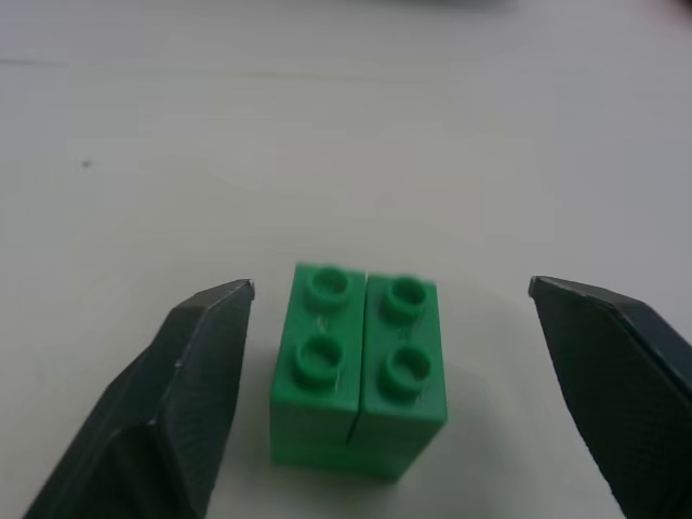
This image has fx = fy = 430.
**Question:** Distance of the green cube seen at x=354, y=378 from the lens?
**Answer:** 3.1 inches

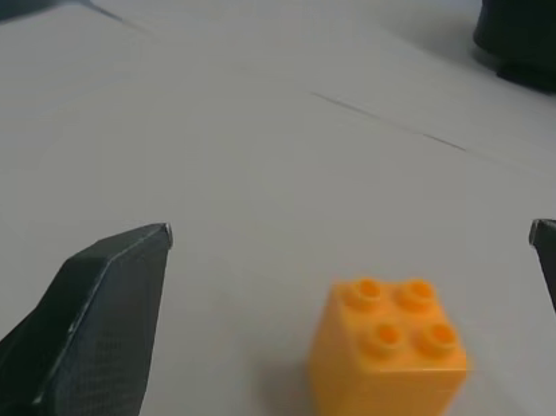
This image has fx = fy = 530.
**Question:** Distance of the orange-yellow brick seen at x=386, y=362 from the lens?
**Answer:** 4.9 inches

